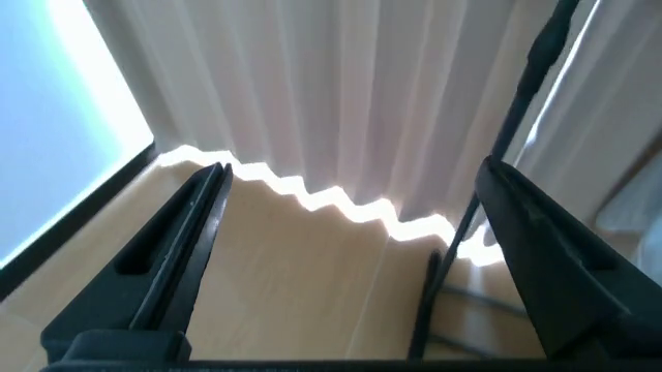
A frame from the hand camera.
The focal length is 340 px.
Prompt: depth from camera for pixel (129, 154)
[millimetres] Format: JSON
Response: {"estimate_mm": 1364}

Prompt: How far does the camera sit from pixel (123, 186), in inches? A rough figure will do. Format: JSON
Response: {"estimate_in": 53}

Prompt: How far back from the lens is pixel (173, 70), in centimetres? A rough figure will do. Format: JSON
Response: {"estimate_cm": 118}

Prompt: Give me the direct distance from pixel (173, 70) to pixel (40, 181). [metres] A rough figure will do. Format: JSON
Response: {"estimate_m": 0.56}

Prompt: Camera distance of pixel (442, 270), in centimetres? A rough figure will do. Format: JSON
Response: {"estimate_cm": 102}

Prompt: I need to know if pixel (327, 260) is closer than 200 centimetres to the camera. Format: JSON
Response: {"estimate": true}

